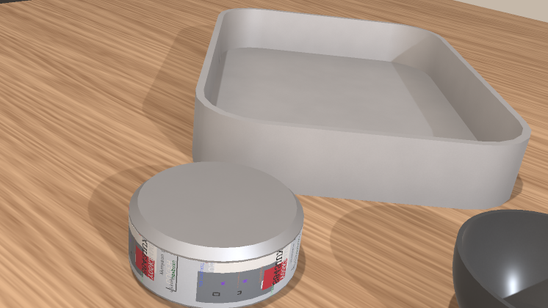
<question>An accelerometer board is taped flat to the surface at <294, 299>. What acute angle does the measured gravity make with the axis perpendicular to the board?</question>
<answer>0 degrees</answer>
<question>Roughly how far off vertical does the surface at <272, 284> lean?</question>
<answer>0 degrees</answer>
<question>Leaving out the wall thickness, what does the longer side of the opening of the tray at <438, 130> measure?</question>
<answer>27.8 cm</answer>
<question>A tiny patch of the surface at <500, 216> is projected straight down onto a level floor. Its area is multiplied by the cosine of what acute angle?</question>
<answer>88 degrees</answer>
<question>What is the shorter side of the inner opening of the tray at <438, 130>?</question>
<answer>21.3 cm</answer>
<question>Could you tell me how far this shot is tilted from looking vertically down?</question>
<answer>63 degrees</answer>
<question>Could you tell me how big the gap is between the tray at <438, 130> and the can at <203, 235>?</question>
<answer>2.9 cm</answer>
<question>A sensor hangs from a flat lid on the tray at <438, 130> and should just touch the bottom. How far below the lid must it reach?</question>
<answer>4.1 cm</answer>
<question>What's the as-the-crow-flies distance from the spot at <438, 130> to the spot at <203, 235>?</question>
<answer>27.0 cm</answer>
